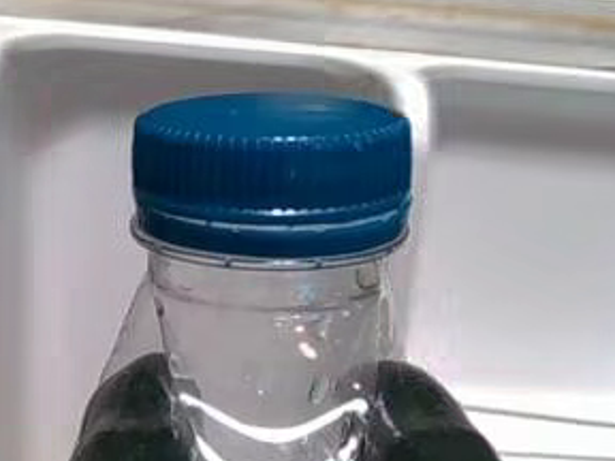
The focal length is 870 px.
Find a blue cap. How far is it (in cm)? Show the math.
Location: (272, 173)
Opposite edges: (133, 177), (411, 177)
Size in the image = 411 - 133 = 278 px
Real size ≈ 2.6 cm
Depth = focal length * real size / size in the image = 870 * 2.6 / 278 = 8.1 cm
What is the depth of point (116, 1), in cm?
30.6
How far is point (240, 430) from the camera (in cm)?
8.5
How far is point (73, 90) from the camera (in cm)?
31.0
